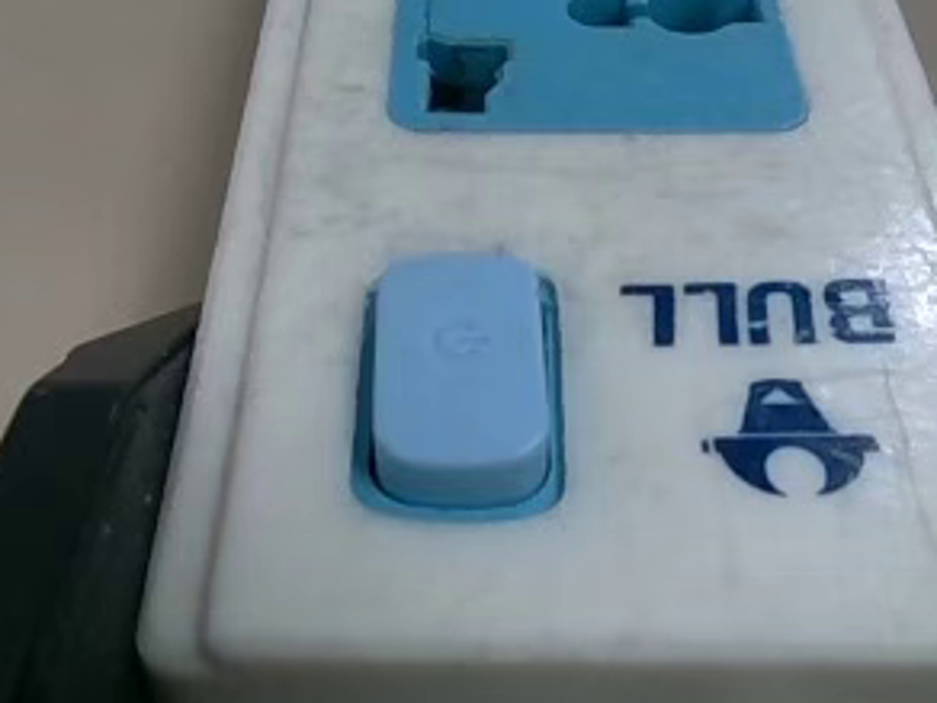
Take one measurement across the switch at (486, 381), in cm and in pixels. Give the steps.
Actual size ≈ 1.1 cm
Edges: (373, 381), (550, 381)
Apparent size = 550 - 373 = 177 px
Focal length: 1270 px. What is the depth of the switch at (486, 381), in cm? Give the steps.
Distance = focal length * actual size / apparent size = 1270 * 1.1 / 177 = 7.9 cm
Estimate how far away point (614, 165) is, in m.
0.09
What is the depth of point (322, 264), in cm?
8.7
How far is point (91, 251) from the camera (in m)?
0.14
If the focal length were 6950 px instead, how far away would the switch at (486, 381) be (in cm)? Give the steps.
Distance = focal length * actual size / apparent size = 6950 * 1.1 / 177 = 43.2 cm
